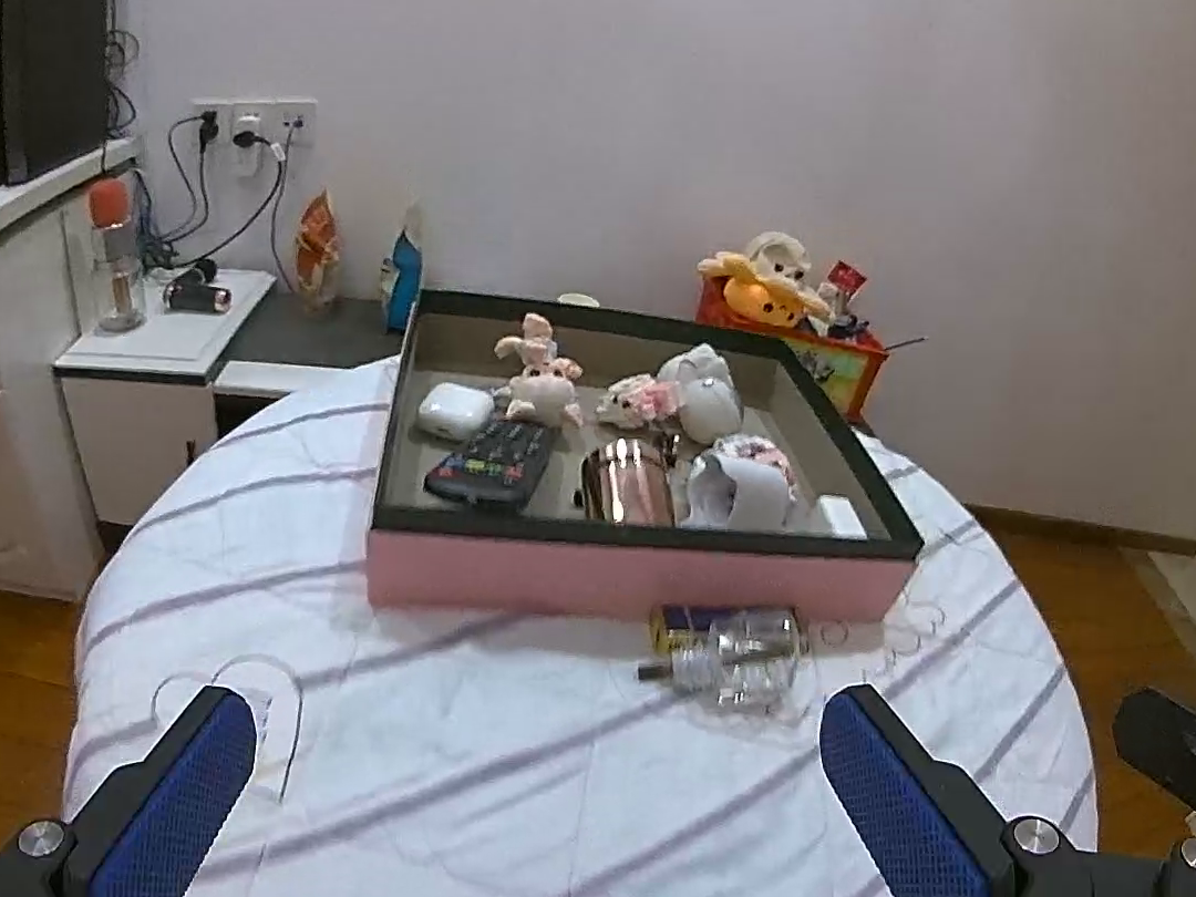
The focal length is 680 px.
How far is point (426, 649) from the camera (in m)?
0.295
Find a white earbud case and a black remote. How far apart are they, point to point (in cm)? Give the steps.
White earbud case: pixel (455, 410), depth ≈ 40.6 cm
Black remote: pixel (491, 465), depth ≈ 30.7 cm
Difference in the image plane ≈ 4.6 cm
Depth difference = 40.6 − 30.7 = 9.9 cm
Straight-line distance = √(difference in the image plane² + depth difference²) = √(4.6² + 9.9²) = 10.9 cm
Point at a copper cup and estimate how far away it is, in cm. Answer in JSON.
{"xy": [629, 485], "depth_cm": 33.2}
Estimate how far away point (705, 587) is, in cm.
31.9
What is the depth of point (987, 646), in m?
0.343
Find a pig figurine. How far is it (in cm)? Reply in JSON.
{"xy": [540, 377], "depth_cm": 41.8}
